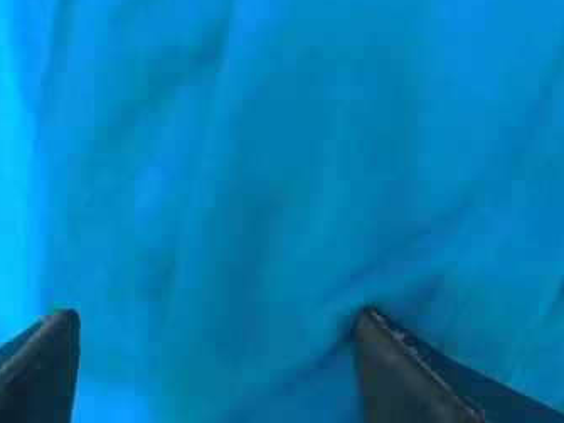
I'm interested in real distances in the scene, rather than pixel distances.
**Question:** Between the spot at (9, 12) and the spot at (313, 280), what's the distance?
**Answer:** about 9.6cm

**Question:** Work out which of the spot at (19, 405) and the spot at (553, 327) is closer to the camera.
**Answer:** the spot at (19, 405)

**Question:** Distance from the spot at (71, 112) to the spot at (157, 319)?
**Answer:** about 5.3cm

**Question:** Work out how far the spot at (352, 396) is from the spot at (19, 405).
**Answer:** about 7.9cm

